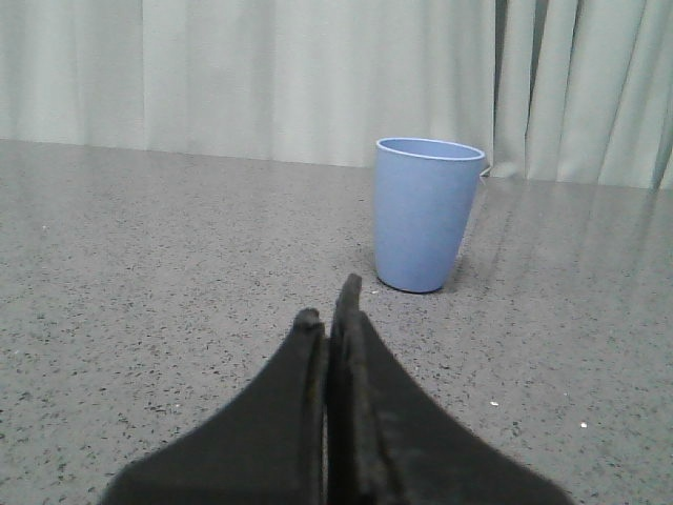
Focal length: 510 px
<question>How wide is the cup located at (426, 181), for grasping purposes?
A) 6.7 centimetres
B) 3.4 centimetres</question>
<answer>A)</answer>
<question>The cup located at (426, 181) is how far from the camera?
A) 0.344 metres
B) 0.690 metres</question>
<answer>A)</answer>
